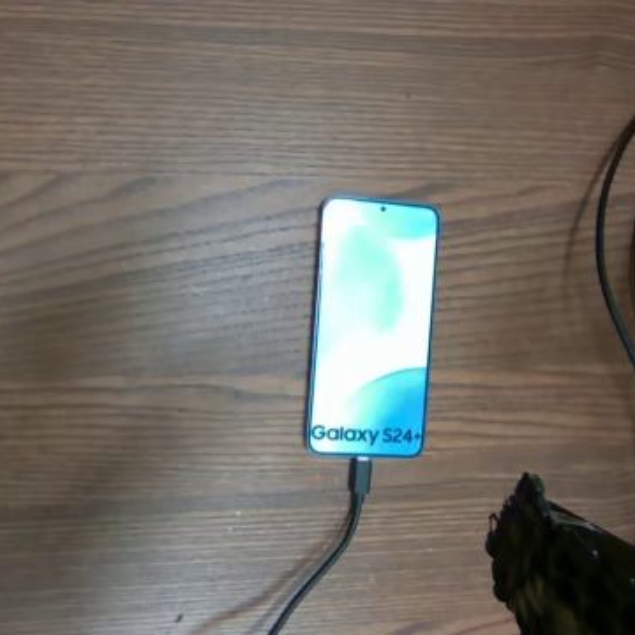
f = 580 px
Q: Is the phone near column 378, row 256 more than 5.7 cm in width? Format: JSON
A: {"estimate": true}
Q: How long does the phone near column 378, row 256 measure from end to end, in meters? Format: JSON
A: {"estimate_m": 0.156}
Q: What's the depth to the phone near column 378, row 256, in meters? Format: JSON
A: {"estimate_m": 0.352}
